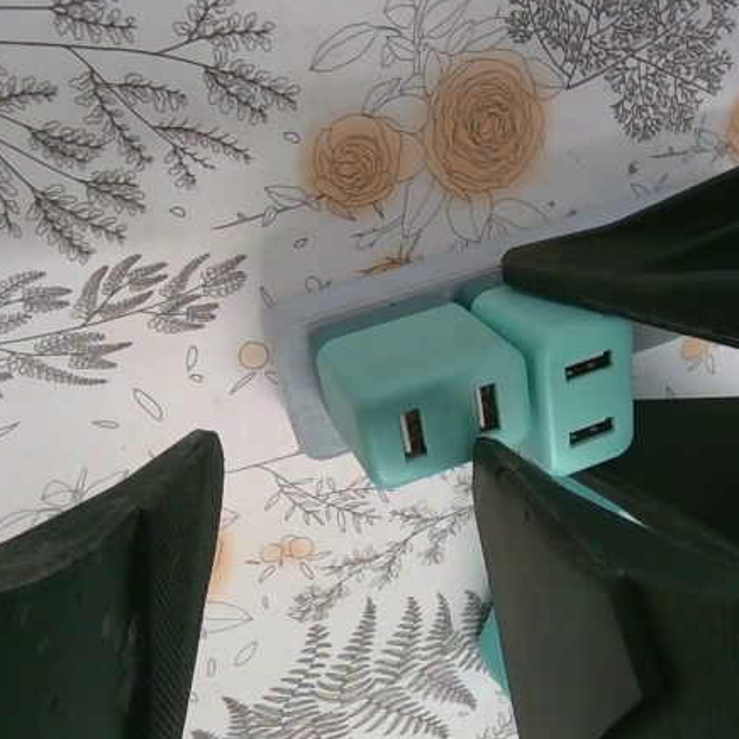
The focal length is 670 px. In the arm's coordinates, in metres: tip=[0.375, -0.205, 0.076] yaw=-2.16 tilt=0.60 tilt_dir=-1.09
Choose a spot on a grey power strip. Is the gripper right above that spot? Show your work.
Grey power strip: at (299, 324)
Where the gripper would land: (337, 437)
Error right in the image ≈ 0.001 m
Error up in the image ≈ 0.014 m
Image right, in the arm's axes = (cos(yaw), sin(yaw)) = (cos(-2.16), sin(-2.16)) = (-0.556, -0.831)
Image up, in the arm's axes = (-sin(yaw), cos(yaw)) = (0.831, -0.556)
Move = error right * image right + error up * image up = 0.001 * (-0.556, -0.831) + 0.014 * (0.831, -0.556) = (0.011, -0.009) m
New position = tip + move = (0.375, -0.205) + (0.011, -0.009) = (0.386, -0.214) m
Length of the move = sqrt(0.011^2 + (-0.009)^2) = 0.014 m
Lined up (within 0.02 m)? 0.014 < 0.02, so yes
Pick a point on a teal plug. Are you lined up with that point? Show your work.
Teal plug: at (419, 383)
Where the gripper would land: (337, 437)
Error right in the image ≈ 0.016 m
Error up in the image ≈ 0.014 m
Image right, in the arm's axes = (cos(yaw), sin(yaw)) = (cos(-2.16), sin(-2.16)) = (-0.556, -0.831)
Image up, in the arm's axes = (-sin(yaw), cos(yaw)) = (0.831, -0.556)
Move = error right * image right + error up * image up = 0.016 * (-0.556, -0.831) + 0.014 * (0.831, -0.556) = (0.003, -0.021) m
New position = tip + move = (0.375, -0.205) + (0.003, -0.021) = (0.378, -0.226) m
Length of the move = sqrt(0.003^2 + (-0.021)^2) = 0.021 m
Lined up (within 0.02 m)? 0.021 >= 0.02, so no
